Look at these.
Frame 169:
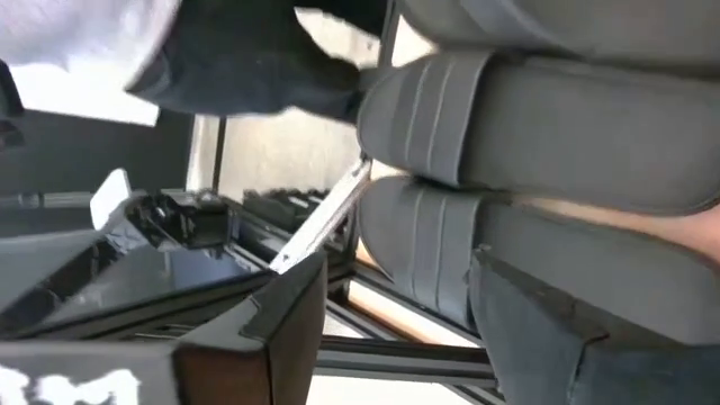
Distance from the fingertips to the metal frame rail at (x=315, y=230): 26 centimeters.
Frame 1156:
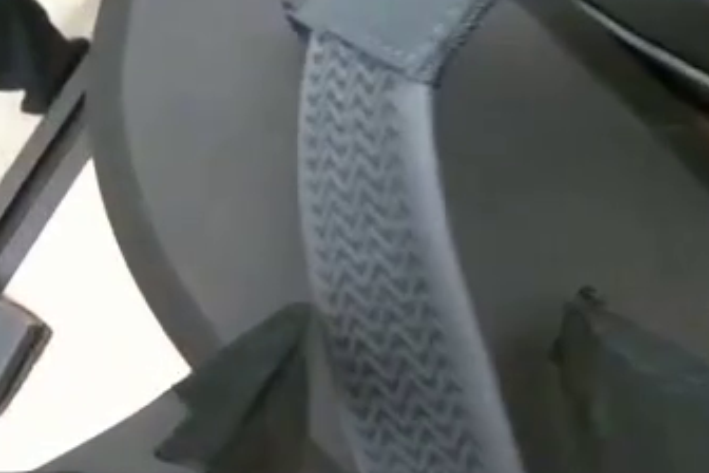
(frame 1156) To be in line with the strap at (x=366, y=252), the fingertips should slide 1 centimeter to the left.
